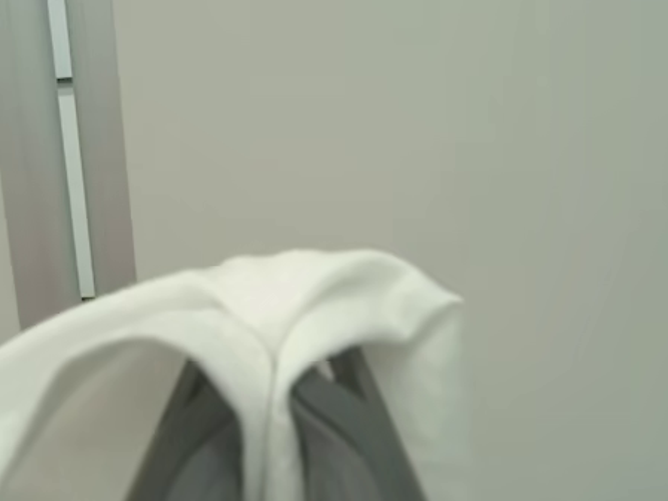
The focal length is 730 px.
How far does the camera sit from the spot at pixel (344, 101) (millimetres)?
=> 360 mm.
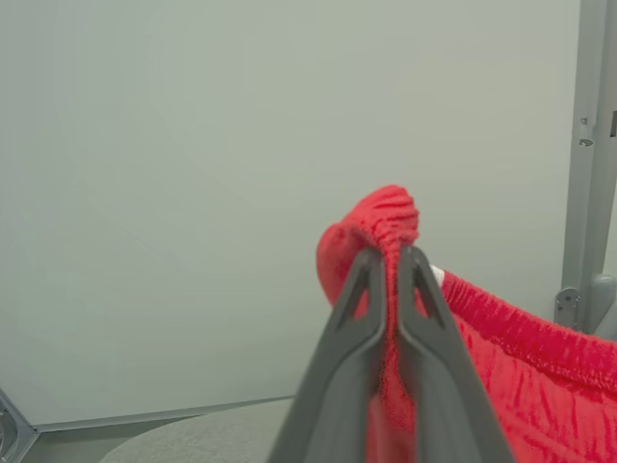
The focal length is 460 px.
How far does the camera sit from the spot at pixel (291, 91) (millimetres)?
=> 457 mm.
